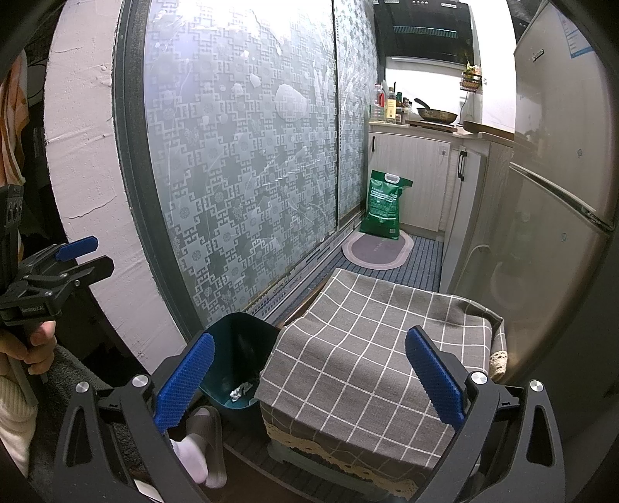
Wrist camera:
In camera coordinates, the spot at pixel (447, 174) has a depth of 121.3 cm.
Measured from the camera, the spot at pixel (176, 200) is 46.5 cm away.
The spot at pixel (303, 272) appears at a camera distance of 107.9 cm.
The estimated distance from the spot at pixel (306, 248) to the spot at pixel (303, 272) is 11.0 cm.
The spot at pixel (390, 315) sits 33.8 cm from the camera.
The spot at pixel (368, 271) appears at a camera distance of 120.5 cm.
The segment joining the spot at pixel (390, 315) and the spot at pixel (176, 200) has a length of 49.3 cm.
